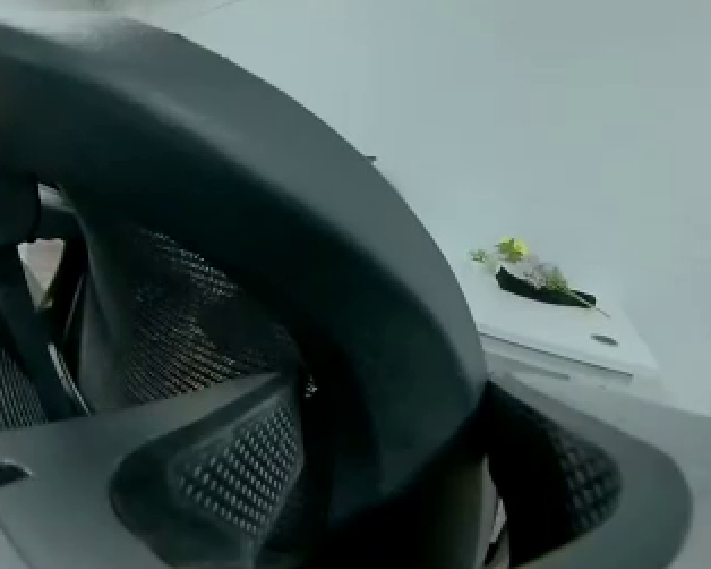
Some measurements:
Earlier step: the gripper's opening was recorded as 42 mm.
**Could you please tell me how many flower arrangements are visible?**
There is one flower arrangement visible.

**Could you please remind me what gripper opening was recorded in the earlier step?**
The recorded gripper opening was 42 mm.

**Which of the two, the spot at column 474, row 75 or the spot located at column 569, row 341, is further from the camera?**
spot at column 474, row 75

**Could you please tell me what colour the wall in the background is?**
The wall is a pale grey-white with a slight blue-green tint.

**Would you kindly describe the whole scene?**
A large dark curved object with mesh sections, resembling part of an office chair, fills much of the view. Behind it on the right, a small arrangement with yellow blooms and a dark base rests on a white surface. A plain pale wall forms the background.

